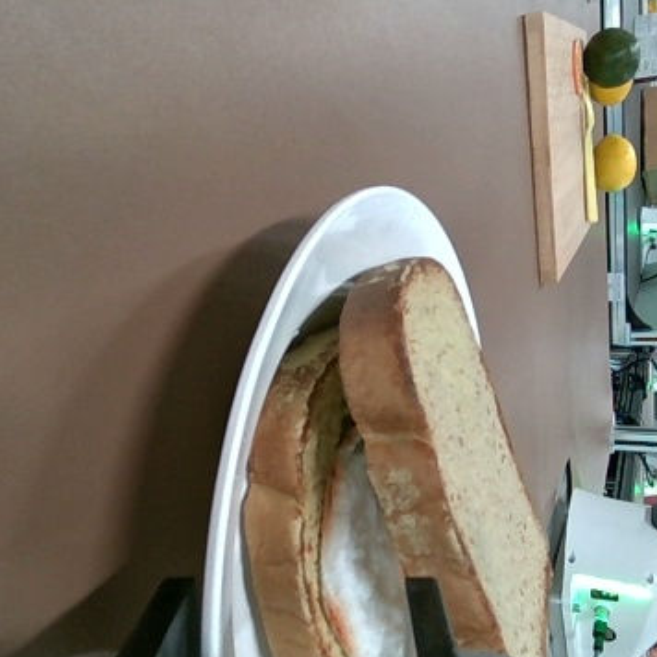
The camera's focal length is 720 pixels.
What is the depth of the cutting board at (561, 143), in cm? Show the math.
Actual size ~ 24.2 cm
Endpoints: (553, 17), (569, 264)
Size in the image = sqrt((569 - 553)**2 + (264 - 17)**2) = 248 px
Depth = focal length * actual size / size in the image = 720 * 24.2 / 248 = 70.3 cm
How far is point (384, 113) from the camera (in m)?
0.314
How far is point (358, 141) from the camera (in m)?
0.289
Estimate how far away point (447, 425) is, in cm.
20.0
